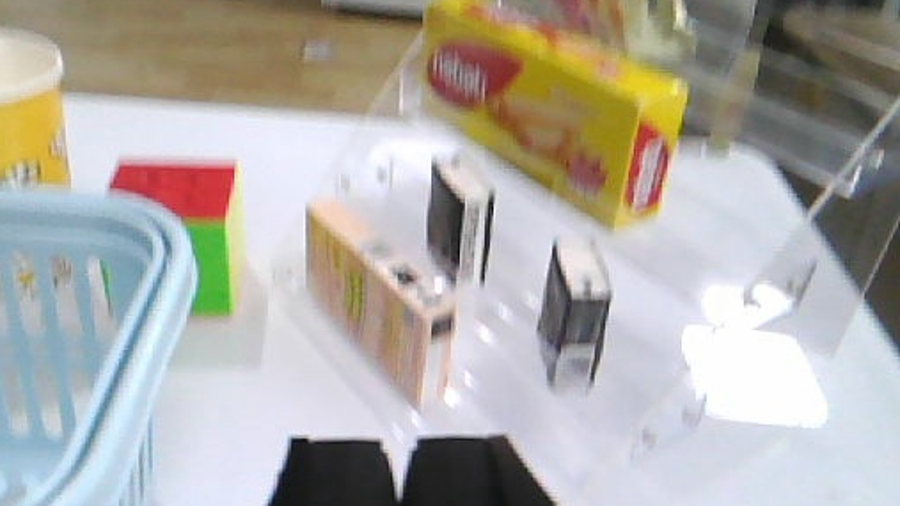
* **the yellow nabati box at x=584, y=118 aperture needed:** 8.6 centimeters
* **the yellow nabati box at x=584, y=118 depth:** 48.7 centimeters
